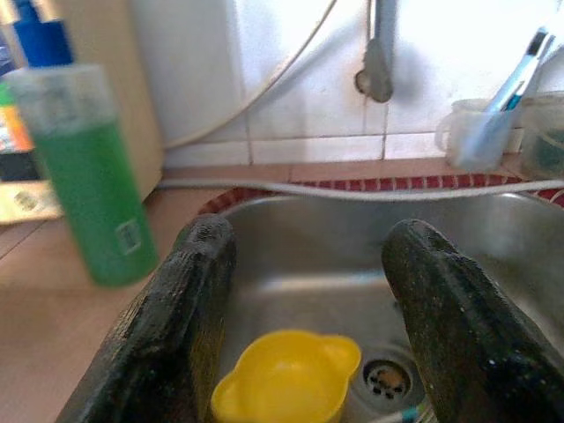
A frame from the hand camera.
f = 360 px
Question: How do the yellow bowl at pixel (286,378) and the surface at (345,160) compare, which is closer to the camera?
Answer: the yellow bowl at pixel (286,378)

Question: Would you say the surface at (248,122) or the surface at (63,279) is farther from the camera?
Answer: the surface at (248,122)

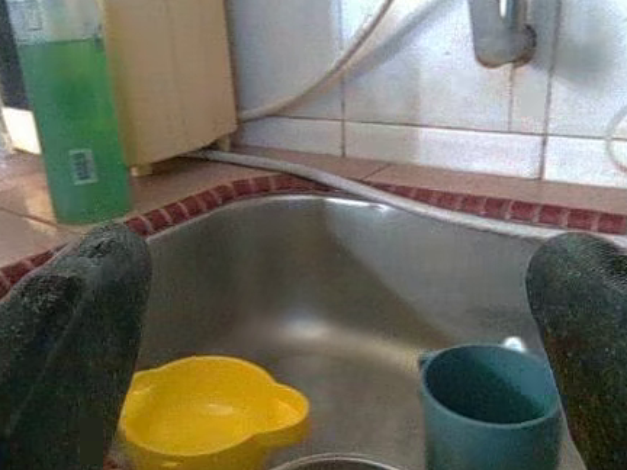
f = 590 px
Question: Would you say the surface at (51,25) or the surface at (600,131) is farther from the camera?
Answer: the surface at (600,131)

